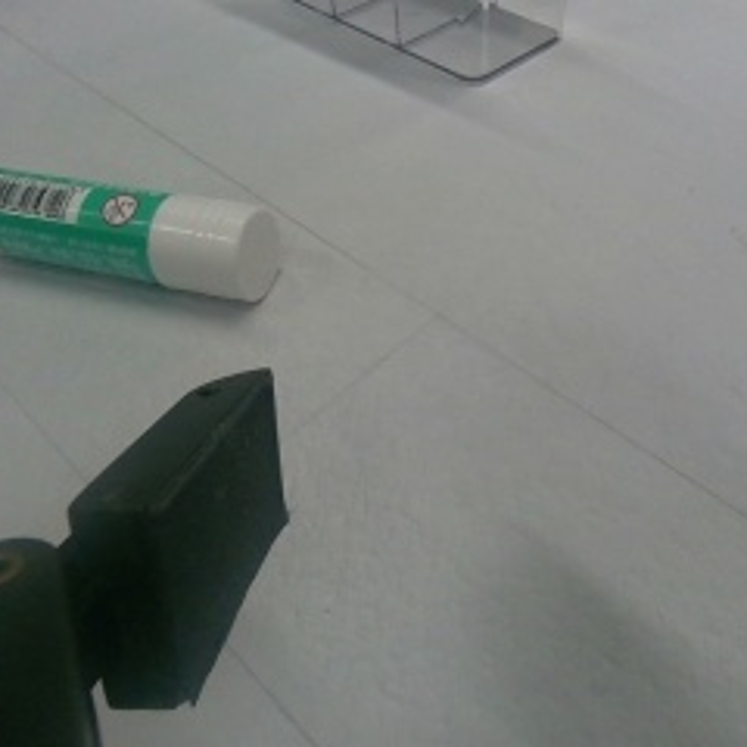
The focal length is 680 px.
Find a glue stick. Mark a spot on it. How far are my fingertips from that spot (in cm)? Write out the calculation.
Where the fingertips would meet: at (519, 412), depth ≈ 11.2 cm
Glue stick: at (185, 241), depth ≈ 17.3 cm
Ahead = object depth - fingertip depth = 17.3 - 11.2 = 6.1 cm
Right of the fingertips ≈ -8.1 cm
Down from the fingertips ≈ -4.0 cm
Distance = sqrt(ahead^2 + right^2 + down^2) = sqrt(6.1^2 + (-8.1)^2 + (-4.0)^2) = 10.9 cm
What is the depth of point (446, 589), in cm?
13.9
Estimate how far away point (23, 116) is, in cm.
25.1
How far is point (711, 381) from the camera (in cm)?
17.3
